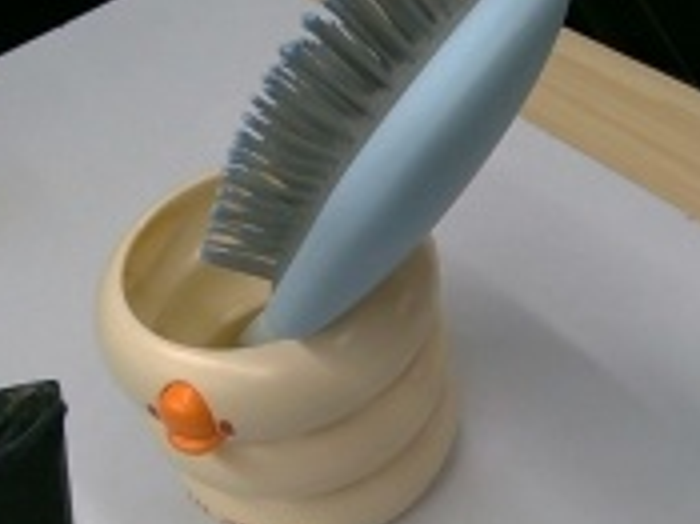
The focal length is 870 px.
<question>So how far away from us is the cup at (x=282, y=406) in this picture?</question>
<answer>About 23 centimeters.</answer>
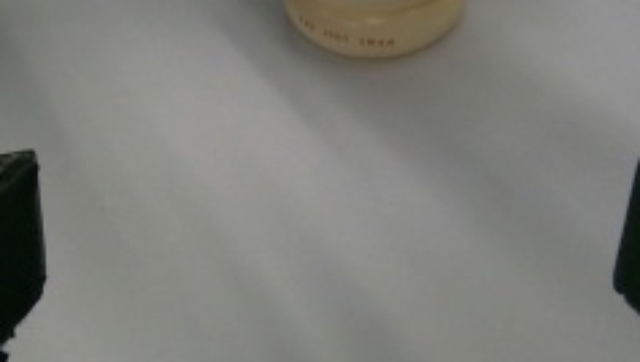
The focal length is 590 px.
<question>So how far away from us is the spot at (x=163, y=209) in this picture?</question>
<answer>About 28 centimeters.</answer>
